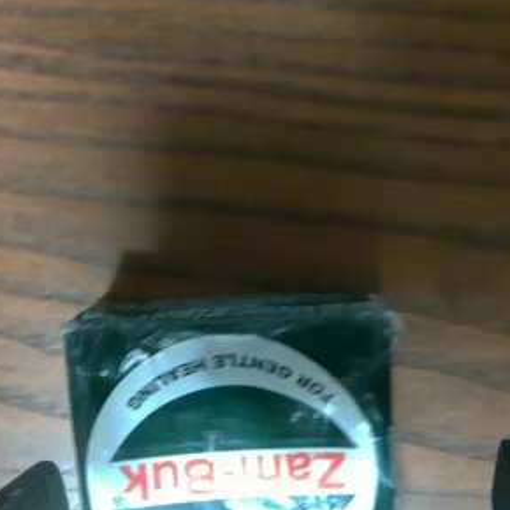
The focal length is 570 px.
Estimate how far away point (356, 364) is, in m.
0.106
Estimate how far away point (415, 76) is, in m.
0.122
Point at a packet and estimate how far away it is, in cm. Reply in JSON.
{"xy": [233, 387], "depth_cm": 10.6}
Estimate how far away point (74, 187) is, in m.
0.127
